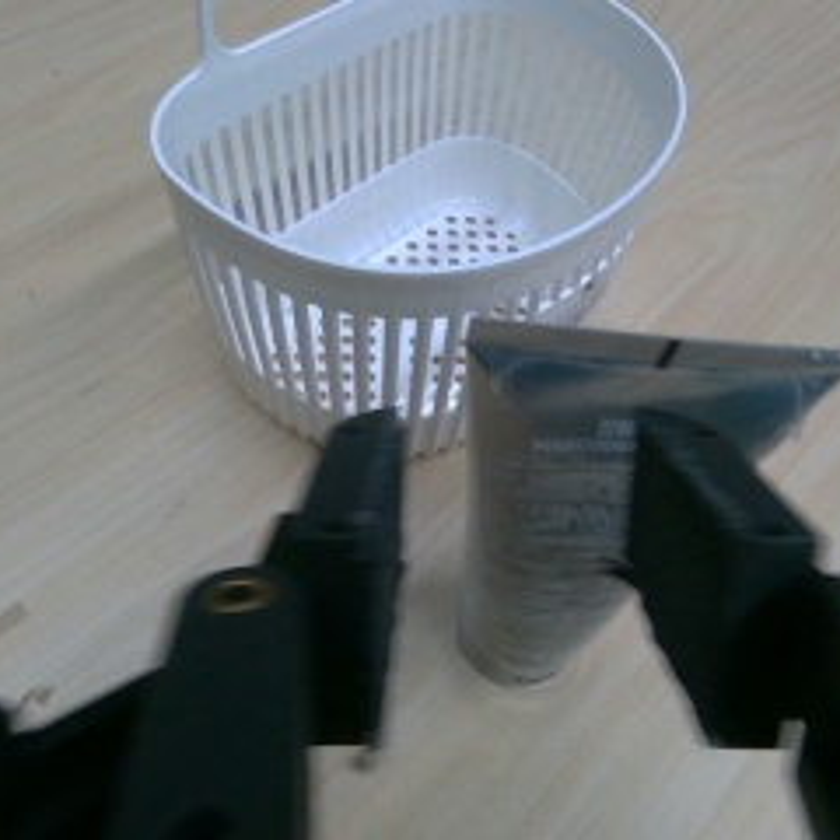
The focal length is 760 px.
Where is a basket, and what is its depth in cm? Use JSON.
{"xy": [411, 152], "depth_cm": 30.2}
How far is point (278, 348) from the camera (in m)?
0.215
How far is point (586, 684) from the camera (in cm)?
23.0
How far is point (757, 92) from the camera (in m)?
0.408
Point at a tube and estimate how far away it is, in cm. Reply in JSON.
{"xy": [561, 379], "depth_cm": 10.3}
